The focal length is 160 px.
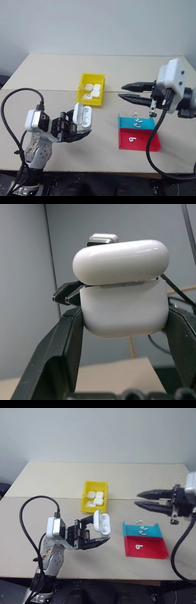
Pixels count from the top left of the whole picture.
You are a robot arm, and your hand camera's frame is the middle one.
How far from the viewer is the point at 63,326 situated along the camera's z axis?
0.076 m

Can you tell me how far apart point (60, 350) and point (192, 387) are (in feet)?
0.183

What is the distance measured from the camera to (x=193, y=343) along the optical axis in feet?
0.205

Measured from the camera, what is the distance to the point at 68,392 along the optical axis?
0.070 metres

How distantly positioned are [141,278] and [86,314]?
0.036 m

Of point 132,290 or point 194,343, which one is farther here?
point 132,290

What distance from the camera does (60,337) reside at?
0.068m

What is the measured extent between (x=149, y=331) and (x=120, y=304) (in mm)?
22

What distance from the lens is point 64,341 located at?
0.216ft

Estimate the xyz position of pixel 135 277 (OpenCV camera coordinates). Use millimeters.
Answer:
(19, -12, 81)

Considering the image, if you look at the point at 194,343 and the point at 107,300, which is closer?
the point at 194,343

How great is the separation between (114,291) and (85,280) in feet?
0.054

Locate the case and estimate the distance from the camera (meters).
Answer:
[123, 306], 0.088 meters

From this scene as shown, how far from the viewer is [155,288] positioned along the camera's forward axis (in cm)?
8.4

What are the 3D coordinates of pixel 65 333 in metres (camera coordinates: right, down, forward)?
(-0.014, 0.014, 0.070)

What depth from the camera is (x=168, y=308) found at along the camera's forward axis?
0.092 metres

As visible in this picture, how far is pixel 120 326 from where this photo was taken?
0.291 feet

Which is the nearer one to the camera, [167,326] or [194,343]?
[194,343]
